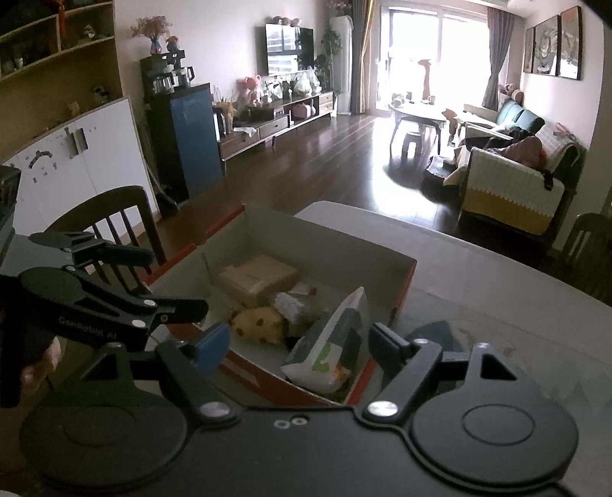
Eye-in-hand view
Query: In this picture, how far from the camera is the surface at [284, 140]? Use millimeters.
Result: About 3192mm.
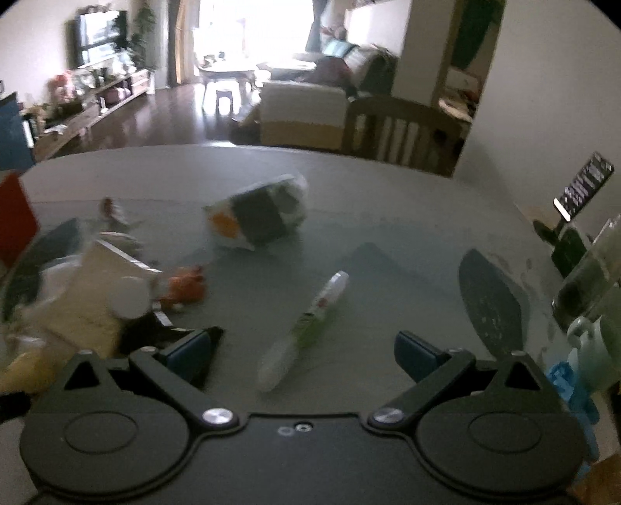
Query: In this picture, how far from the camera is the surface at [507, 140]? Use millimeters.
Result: About 644mm.
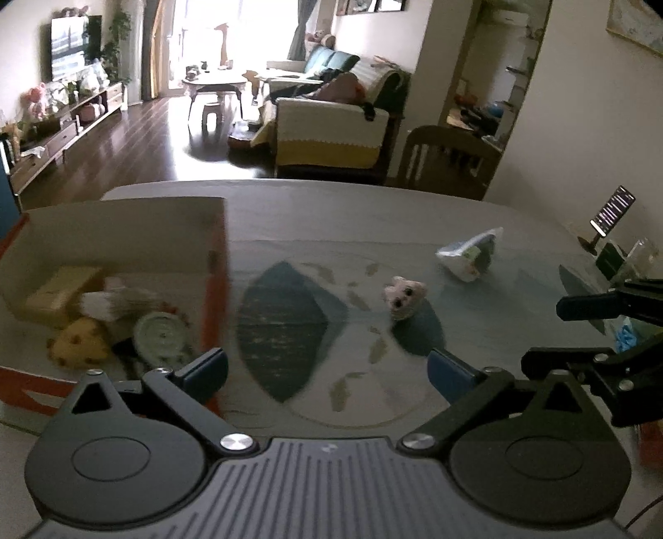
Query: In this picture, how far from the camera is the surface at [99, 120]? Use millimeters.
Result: About 2358mm.
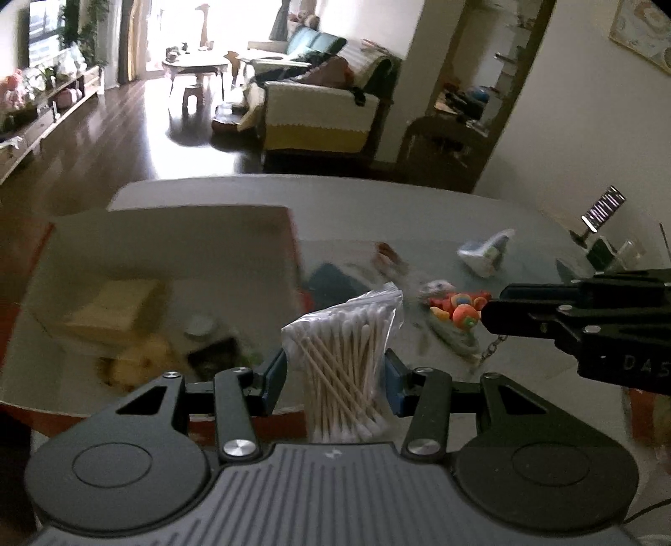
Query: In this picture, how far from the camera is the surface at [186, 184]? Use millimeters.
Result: About 483mm.
